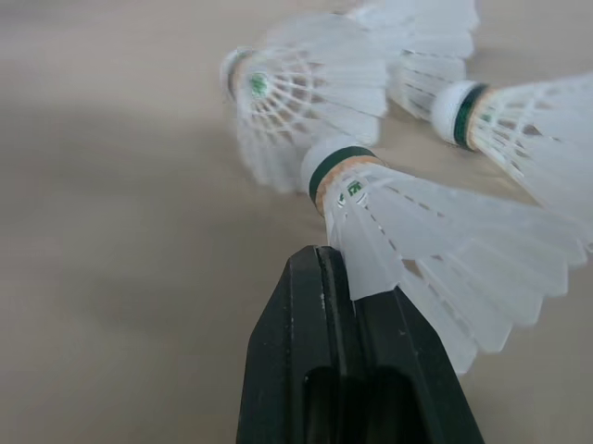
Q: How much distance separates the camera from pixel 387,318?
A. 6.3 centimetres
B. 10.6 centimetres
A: A
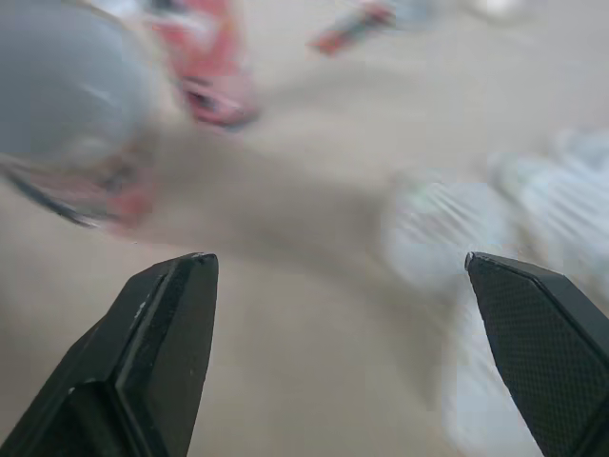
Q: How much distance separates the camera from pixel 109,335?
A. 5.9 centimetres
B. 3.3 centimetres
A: A
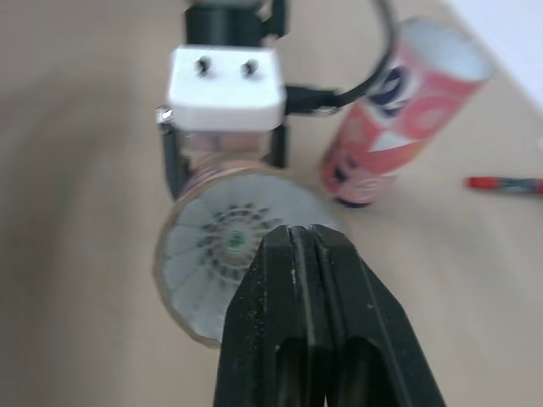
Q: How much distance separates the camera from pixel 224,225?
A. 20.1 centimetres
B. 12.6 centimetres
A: B
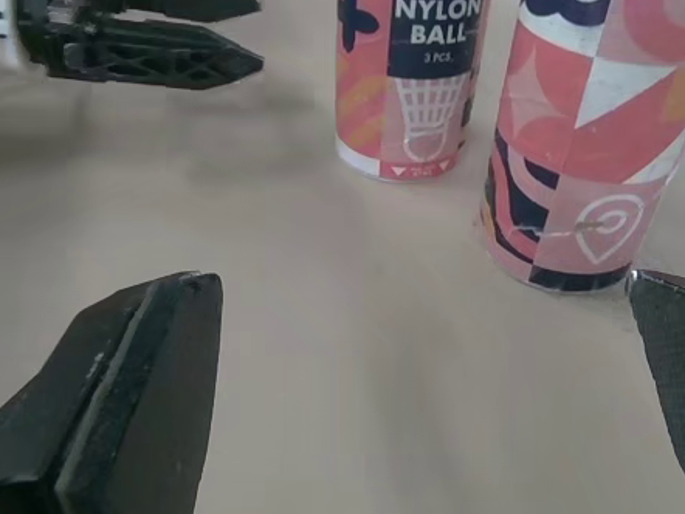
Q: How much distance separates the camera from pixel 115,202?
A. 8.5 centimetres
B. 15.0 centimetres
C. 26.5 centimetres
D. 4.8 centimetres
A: C
